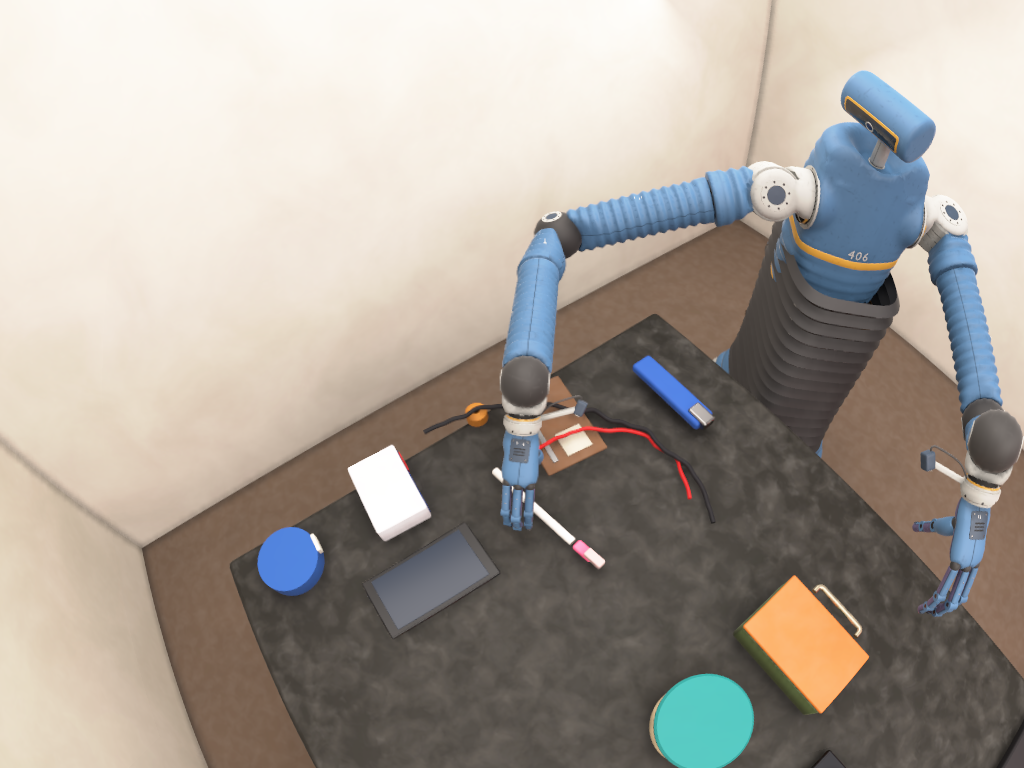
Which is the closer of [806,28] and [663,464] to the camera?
[663,464]

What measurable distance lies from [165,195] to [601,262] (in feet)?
5.880

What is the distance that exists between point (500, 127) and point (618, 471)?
3.781 feet

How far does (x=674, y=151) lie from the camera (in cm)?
207.9

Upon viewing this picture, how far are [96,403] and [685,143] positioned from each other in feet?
8.226

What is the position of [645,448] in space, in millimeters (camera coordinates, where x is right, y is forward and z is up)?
(280, 1066, -135)

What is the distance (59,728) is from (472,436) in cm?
132.2

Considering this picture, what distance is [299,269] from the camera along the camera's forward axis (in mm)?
1471

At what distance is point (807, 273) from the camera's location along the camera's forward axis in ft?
3.789

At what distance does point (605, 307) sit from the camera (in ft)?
7.700

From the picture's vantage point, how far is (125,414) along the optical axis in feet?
4.482

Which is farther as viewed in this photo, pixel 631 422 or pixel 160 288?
pixel 160 288

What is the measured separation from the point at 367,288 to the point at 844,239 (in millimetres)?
1423

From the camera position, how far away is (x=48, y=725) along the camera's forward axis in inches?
27.52

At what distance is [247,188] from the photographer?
1.206 meters

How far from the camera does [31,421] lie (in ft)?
3.725

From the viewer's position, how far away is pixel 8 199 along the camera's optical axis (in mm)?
780

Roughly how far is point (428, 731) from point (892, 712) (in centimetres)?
85.7

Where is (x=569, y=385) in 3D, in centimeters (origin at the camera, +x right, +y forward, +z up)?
(13.1, 118.4, -0.3)

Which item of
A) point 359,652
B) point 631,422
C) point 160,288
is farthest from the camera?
point 160,288

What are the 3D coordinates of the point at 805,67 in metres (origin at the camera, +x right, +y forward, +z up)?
(1.342, 1.814, 1.448)

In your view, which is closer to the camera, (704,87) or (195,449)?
(195,449)

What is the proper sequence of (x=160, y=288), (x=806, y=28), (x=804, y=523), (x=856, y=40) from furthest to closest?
(x=806, y=28) → (x=856, y=40) → (x=160, y=288) → (x=804, y=523)
